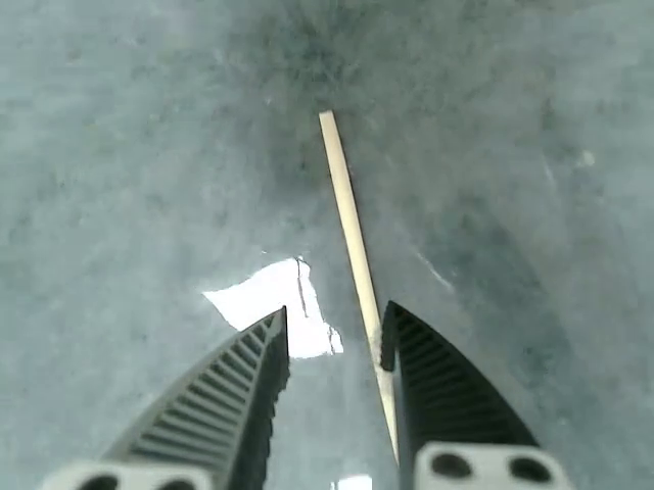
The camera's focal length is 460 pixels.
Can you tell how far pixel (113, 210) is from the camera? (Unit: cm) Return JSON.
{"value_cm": 15.7}
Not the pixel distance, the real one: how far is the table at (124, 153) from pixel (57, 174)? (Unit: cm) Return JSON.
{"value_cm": 2.4}
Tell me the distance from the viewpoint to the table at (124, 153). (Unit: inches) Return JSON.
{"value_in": 5.9}
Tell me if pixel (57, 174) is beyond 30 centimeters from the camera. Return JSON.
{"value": false}
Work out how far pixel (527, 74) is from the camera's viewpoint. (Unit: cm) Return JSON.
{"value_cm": 14.4}
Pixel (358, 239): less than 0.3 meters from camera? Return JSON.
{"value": true}
